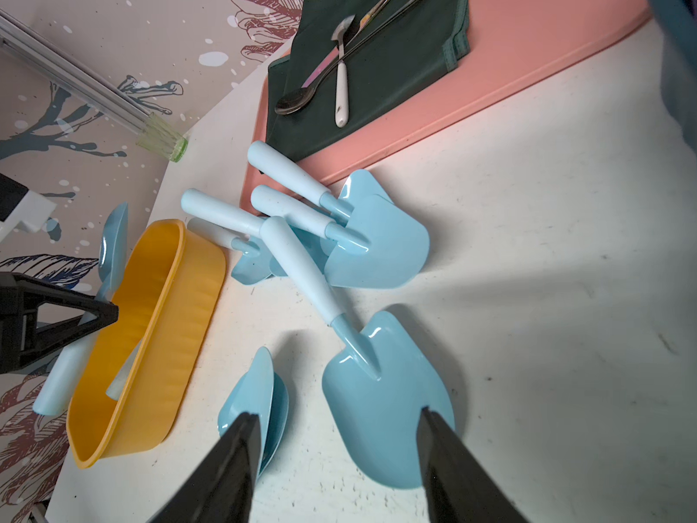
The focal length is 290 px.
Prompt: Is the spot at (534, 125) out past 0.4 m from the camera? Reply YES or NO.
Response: NO

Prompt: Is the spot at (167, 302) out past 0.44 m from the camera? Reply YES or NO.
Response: NO

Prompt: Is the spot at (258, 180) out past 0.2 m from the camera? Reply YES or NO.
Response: YES

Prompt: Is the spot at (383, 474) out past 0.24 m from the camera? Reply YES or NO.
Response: NO

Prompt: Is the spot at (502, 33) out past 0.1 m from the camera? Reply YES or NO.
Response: YES

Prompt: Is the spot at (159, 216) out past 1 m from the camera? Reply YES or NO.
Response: NO

